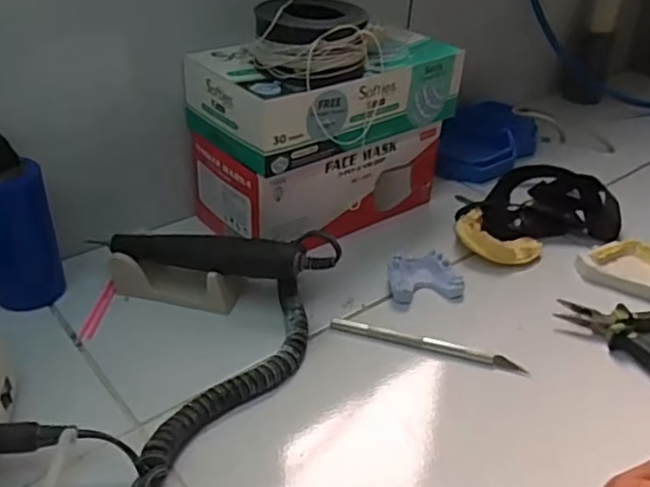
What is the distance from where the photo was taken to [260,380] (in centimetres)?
40.0

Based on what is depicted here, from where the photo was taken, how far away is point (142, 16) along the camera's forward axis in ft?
1.882

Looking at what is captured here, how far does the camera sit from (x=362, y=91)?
472mm

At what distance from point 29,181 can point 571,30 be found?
2.202 ft

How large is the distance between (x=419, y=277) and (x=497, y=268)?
0.249 feet

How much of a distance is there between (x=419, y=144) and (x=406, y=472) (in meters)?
0.467

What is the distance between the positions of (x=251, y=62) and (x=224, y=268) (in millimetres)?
157

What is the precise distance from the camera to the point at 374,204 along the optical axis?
549 mm

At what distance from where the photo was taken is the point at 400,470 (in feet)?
2.693

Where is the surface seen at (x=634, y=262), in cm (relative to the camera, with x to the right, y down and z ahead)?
(25.1, 1.5, 51.3)

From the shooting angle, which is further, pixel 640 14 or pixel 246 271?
pixel 640 14

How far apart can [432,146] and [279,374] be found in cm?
27.0

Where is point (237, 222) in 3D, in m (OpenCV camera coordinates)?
(-0.069, -0.017, 0.502)

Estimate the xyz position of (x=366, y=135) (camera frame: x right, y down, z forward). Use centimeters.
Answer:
(3.2, -8.5, 49.7)

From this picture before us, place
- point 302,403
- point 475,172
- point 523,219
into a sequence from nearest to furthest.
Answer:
1. point 523,219
2. point 475,172
3. point 302,403

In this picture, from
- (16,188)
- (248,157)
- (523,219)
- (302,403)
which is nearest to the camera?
(16,188)

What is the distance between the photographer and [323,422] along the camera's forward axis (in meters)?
0.827

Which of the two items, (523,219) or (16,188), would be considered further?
(523,219)

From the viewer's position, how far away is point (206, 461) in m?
0.782

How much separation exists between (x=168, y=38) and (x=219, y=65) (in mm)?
135

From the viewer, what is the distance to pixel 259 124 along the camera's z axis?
43.9 centimetres

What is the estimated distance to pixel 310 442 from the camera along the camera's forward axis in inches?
32.47

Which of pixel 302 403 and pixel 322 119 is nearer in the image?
pixel 322 119
